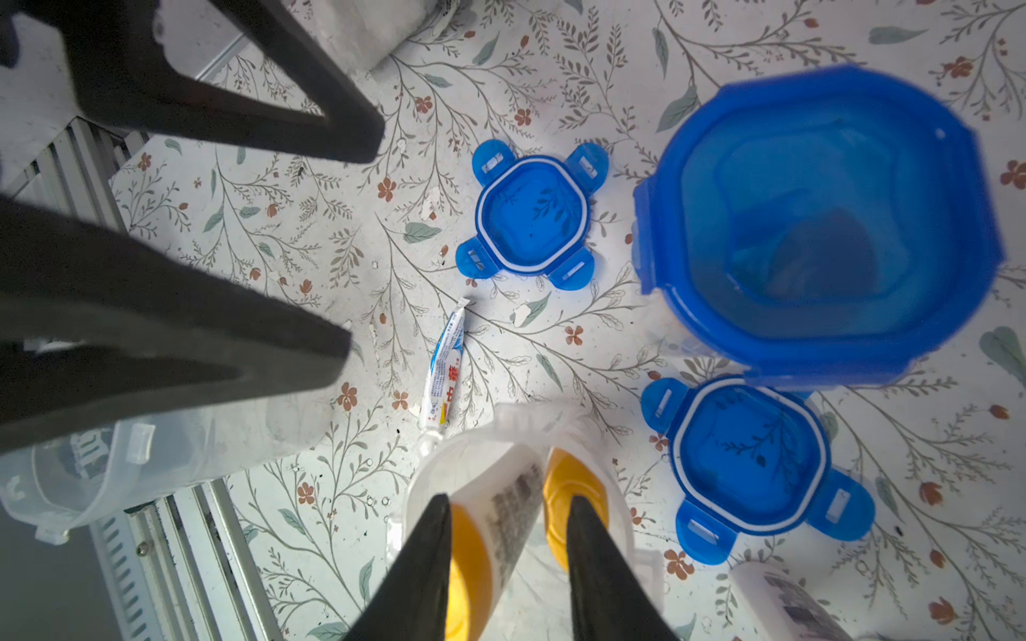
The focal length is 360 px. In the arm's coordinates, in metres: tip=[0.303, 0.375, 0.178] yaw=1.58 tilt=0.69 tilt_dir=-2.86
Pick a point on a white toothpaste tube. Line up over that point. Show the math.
White toothpaste tube: pixel (443, 372)
Going straight down, the gripper lands at: (532, 485)
Error right in the image ≈ -0.083 m
Error up in the image ≈ 0.043 m
Image right, in the arm's axes = (cos(yaw), sin(yaw)) = (cos(1.58), sin(1.58)) = (-0.009, 1.000)
Image up, in the arm's axes = (-sin(yaw), cos(yaw)) = (-1.000, -0.009)
Move = error right × image right + error up × image up = -0.083 × (-0.009, 1.000) + 0.043 × (-1.000, -0.009) = (-0.042, -0.083) m
Target = tip + move = (0.303, 0.375) + (-0.042, -0.083) = (0.261, 0.292) m
Distance to move = √((-0.042)² + (-0.083)²) = 0.093 m
Lined up before moving (within 0.02 m)? 0.093 ≥ 0.02, so no
